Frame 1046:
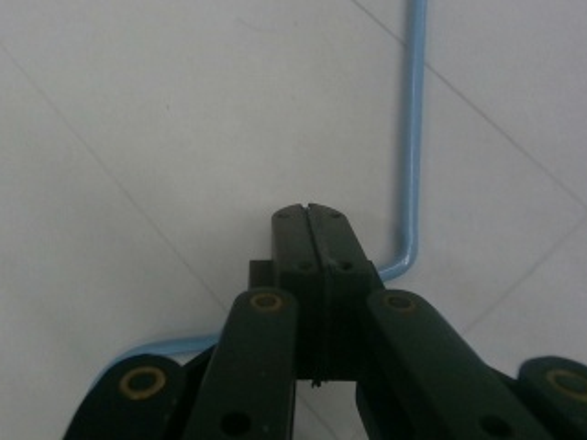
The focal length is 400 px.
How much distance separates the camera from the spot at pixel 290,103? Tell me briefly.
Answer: Around 4.7in.
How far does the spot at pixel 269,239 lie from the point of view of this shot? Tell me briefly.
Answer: Around 4.5in.
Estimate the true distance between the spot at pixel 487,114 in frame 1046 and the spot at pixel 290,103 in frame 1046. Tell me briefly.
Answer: About 2.2in, straight-line.
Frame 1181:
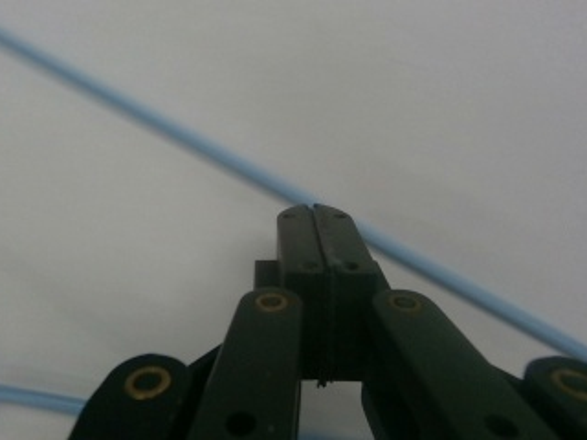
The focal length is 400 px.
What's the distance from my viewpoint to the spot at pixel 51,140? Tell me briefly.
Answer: Looks like 5.7in.
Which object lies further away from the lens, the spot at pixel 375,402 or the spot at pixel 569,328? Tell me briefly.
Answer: The spot at pixel 569,328, I'd say.
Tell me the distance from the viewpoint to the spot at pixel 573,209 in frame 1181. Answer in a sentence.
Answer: I'd say 5.1in.
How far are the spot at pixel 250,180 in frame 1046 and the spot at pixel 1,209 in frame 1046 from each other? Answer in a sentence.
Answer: I get 3.0in.
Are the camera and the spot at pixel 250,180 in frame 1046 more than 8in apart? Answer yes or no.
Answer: No.
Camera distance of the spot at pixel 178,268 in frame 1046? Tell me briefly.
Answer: Approximately 4.4in.
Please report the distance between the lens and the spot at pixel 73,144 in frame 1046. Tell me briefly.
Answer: Maybe 4.7in.
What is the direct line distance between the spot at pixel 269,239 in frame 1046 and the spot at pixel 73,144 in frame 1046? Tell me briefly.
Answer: Close to 2.7in.
